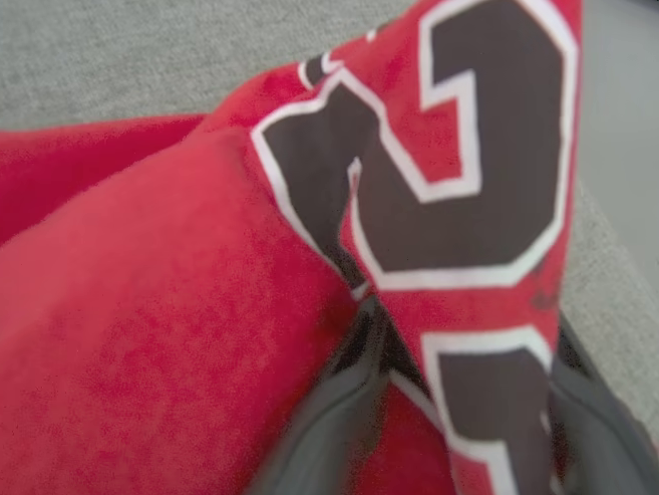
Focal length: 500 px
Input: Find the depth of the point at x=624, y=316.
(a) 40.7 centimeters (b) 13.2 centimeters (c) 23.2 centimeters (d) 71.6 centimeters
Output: (b) 13.2 centimeters
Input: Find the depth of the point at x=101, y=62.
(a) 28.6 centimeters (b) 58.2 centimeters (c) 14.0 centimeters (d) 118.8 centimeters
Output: (c) 14.0 centimeters
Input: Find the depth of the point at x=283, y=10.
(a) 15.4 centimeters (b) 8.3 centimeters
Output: (a) 15.4 centimeters
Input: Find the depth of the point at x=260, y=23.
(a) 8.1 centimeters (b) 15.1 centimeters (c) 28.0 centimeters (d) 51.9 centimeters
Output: (b) 15.1 centimeters
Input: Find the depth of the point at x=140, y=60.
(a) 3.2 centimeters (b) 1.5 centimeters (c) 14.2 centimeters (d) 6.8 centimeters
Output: (c) 14.2 centimeters
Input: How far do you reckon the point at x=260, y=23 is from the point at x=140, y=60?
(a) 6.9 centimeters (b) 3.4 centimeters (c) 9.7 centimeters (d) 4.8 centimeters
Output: (b) 3.4 centimeters
